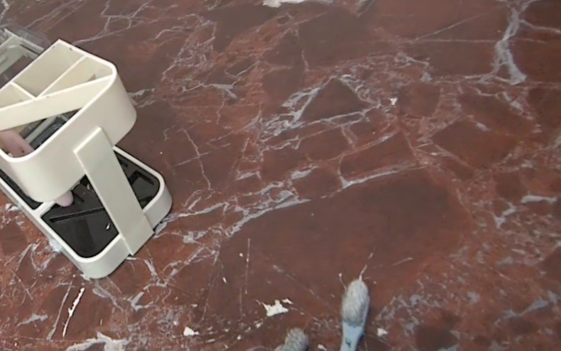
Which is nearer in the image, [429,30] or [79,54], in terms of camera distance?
[79,54]

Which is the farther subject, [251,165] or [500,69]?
[500,69]

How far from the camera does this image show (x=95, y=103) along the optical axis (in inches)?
9.55

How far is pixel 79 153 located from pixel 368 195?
180mm

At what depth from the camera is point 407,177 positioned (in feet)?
1.106

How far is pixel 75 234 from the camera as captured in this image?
1.022ft

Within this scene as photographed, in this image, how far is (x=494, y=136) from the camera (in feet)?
1.150

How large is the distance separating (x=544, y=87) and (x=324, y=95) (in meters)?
0.127

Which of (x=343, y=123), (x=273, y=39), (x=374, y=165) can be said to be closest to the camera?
(x=374, y=165)

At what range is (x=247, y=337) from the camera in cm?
28.0

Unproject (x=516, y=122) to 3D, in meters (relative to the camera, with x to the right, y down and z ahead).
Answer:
(0.133, -0.032, 0.355)

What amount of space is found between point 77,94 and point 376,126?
206 millimetres

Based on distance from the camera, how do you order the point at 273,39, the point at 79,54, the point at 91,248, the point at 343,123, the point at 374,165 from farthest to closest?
the point at 273,39
the point at 343,123
the point at 374,165
the point at 91,248
the point at 79,54

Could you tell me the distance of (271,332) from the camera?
11.06 inches

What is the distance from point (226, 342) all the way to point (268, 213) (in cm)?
8.4

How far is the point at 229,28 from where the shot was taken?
1.510ft

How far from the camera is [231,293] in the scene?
296mm

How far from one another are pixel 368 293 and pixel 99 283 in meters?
0.161

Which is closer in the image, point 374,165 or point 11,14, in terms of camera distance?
point 374,165

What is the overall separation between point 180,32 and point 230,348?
302 mm

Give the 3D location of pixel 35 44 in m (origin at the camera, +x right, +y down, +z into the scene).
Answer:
(-0.181, -0.093, 0.324)

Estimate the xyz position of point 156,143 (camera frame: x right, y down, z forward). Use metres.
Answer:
(-0.098, -0.023, 0.378)

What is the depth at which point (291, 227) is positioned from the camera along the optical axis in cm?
32.1
